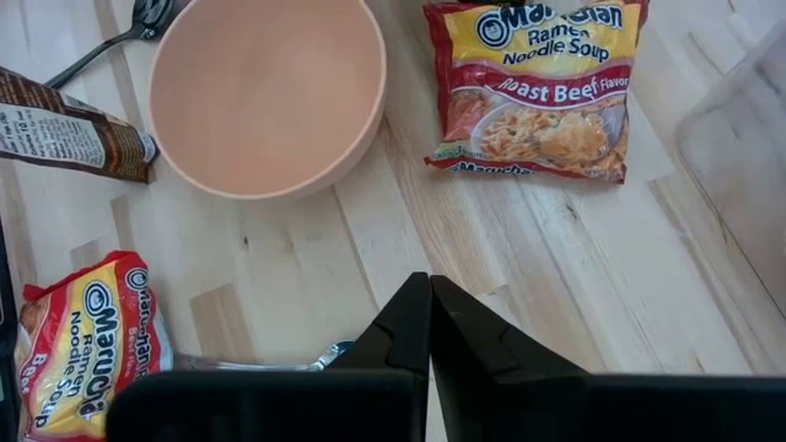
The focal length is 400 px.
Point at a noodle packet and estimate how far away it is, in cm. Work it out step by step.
Location: (536, 65)
Opposite edges: (439, 91), (626, 91)
Size in the image = 626 - 439 = 187 px
True size ≈ 11.3 cm
Distance = focal length * true size / size in the image = 400 * 11.3 / 187 = 24.2 cm
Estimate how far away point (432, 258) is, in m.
0.28
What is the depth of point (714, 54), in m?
0.27
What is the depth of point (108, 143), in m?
0.28
